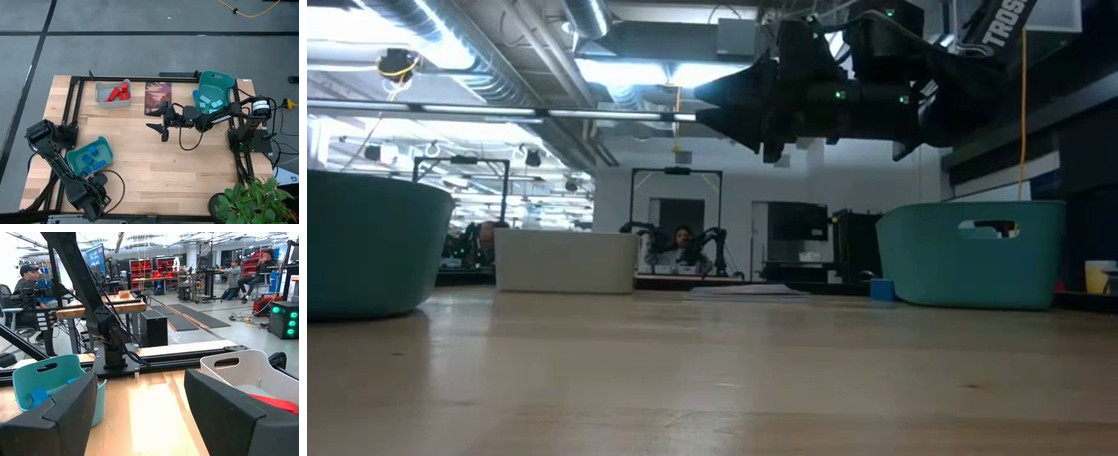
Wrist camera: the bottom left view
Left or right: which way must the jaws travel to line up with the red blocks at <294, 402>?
right

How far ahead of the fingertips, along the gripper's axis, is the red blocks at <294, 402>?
approx. 0.180 metres

